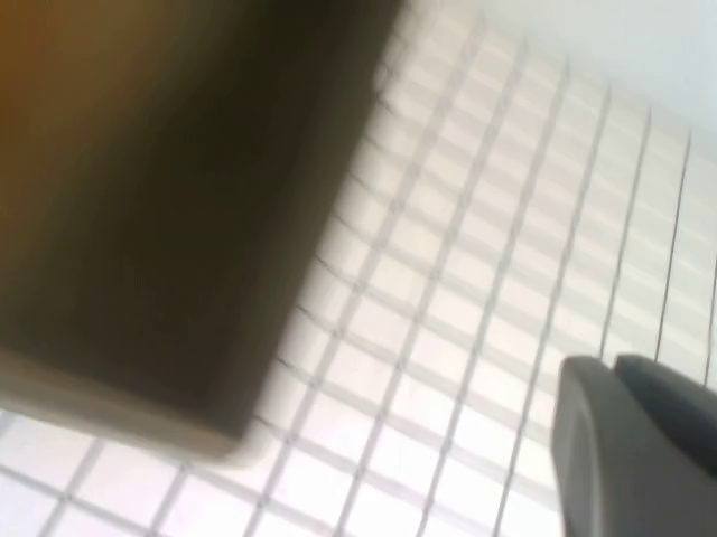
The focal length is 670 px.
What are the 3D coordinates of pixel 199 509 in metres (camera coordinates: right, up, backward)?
(-0.081, -0.128, -0.372)

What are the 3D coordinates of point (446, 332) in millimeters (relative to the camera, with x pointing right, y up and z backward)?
(67, -40, -469)

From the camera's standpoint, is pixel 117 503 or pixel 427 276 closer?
pixel 117 503

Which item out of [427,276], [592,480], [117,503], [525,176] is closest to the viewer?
[592,480]

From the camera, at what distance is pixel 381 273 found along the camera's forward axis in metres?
0.471

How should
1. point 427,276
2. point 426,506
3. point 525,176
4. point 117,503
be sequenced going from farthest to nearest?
point 525,176
point 427,276
point 426,506
point 117,503

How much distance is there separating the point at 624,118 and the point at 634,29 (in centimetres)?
8.1

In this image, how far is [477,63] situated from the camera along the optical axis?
0.593 m

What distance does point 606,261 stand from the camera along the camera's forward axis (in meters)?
0.546

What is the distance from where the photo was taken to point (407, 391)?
1.446ft

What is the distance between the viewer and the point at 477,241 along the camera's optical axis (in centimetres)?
51.1

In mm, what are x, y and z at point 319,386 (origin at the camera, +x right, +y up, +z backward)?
(-18, -69, -423)

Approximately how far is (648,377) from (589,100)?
1.884 ft

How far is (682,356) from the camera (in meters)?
0.531

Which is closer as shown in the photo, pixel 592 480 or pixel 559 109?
pixel 592 480

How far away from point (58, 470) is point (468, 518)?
23.9cm

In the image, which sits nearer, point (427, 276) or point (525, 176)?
point (427, 276)

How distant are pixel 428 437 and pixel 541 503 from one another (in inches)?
3.37

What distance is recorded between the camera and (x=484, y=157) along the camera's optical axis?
1.803 ft

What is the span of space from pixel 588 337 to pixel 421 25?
299 mm

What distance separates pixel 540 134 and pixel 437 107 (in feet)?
0.318

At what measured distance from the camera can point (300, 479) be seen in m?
0.396

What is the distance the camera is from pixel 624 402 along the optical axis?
0.311ft
